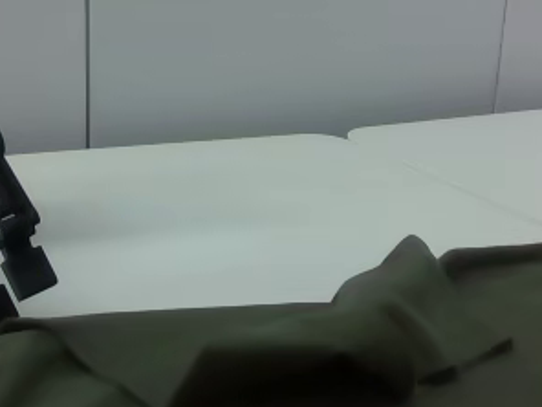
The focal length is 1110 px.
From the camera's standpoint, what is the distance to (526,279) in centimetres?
60.9

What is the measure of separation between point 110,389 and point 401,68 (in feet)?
1.963

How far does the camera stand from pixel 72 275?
588 millimetres

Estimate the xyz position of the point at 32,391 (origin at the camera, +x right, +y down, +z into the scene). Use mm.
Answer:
(-97, 76, 445)

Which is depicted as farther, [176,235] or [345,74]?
[345,74]

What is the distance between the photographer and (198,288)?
1.905ft

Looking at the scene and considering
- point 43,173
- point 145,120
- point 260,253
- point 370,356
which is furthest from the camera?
point 145,120

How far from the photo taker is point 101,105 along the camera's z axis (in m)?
0.880

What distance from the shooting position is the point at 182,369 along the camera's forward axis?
468 millimetres

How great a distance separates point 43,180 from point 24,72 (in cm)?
12.9

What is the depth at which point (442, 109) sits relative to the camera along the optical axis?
1016mm

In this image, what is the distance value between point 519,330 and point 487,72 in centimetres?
52.2

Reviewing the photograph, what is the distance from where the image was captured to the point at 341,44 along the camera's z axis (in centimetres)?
95.4

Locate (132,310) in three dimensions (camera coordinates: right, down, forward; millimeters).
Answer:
(-68, 53, 545)

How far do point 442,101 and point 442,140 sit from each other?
0.351 feet

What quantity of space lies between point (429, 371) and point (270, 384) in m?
0.078

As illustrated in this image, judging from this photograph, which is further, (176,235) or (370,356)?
(176,235)

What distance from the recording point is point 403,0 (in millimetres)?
965

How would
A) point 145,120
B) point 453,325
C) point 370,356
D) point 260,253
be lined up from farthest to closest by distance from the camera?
point 145,120
point 260,253
point 453,325
point 370,356

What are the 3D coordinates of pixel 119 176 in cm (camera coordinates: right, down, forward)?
(-10.6, -1.9, 77.4)

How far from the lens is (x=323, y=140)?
2.957ft

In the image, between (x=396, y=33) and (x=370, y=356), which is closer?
(x=370, y=356)

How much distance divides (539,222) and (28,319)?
351 millimetres
